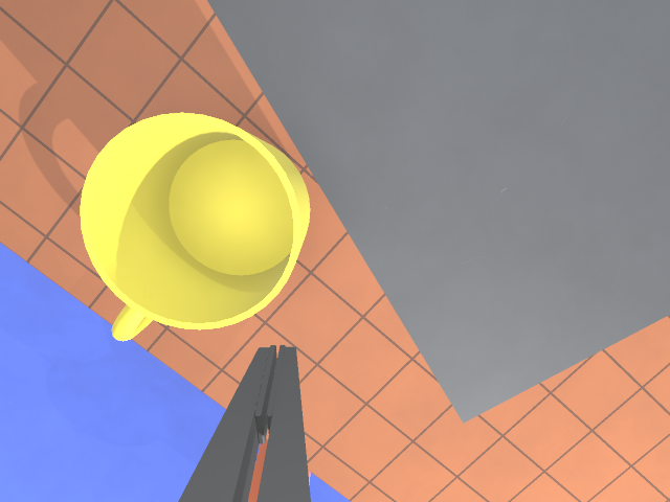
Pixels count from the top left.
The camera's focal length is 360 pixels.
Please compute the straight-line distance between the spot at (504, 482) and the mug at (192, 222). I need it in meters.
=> Approximately 0.30 meters
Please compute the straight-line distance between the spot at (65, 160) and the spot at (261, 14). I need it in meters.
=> Approximately 0.15 meters
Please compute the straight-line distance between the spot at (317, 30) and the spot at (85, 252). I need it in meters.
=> Approximately 0.20 meters
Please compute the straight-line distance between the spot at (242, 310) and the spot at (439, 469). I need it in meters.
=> Approximately 0.21 meters
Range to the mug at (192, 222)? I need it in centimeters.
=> Approximately 23 centimeters
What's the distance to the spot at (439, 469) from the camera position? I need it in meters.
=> Approximately 0.27 meters
